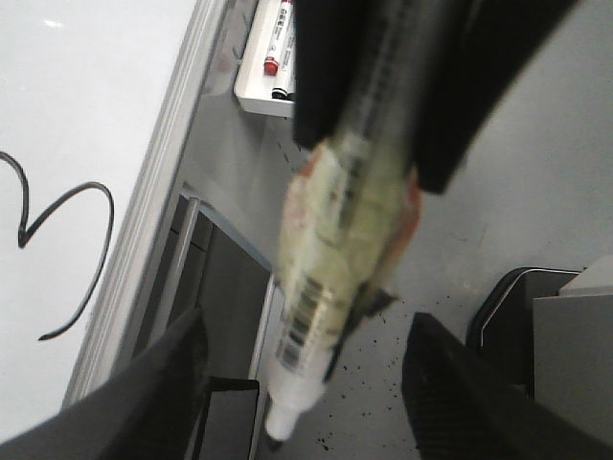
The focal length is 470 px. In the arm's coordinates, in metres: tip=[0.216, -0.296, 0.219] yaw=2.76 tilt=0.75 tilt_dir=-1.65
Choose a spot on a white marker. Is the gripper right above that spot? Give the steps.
White marker: at (283, 16)
Going straight down, the gripper lands at: (305, 345)
Error right in the picture ≈ -0.090 m
Error up in the picture ≈ 0.339 m
Picture right, in the arm's axes = (cos(yaw), sin(yaw)) = (cos(2.76), sin(2.76)) = (-0.928, 0.372)
Picture up, in the arm's axes = (-sin(yaw), cos(yaw)) = (-0.372, -0.928)
Move = error right * picture right + error up * picture up = -0.090 * (-0.928, 0.372) + 0.339 * (-0.372, -0.928) = (-0.043, -0.348) m
Target = tip + move = (0.216, -0.296) + (-0.043, -0.348) = (0.173, -0.644) m
Length of the move = sqrt((-0.043)^2 + (-0.348)^2) = 0.351 m
Lined up (within 0.02 m)? 0.351 >= 0.02, so no
